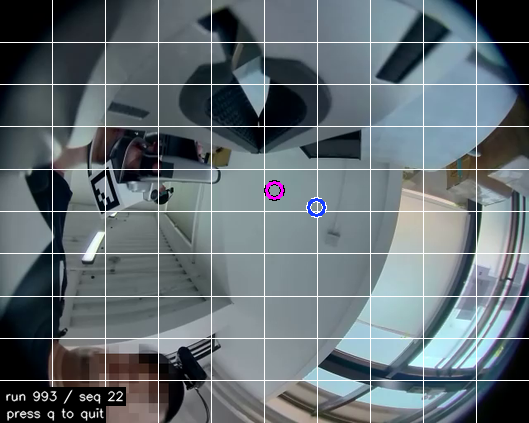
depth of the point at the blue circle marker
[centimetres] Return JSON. {"answer_cm": 86}
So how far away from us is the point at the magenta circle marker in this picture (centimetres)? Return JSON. {"answer_cm": 109}
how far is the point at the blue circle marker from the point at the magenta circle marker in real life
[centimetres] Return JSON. {"answer_cm": 40}
